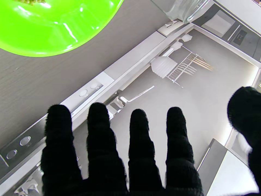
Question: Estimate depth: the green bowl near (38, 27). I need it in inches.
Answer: Maybe 7.1 inches.

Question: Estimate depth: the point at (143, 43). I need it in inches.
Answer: Maybe 24.6 inches.

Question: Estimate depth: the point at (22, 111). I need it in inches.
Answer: Maybe 13.8 inches.

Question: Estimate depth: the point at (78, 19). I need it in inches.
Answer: Maybe 8.3 inches.

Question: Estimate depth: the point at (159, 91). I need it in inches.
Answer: Maybe 20.9 inches.

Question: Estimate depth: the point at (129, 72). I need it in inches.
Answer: Maybe 21.9 inches.

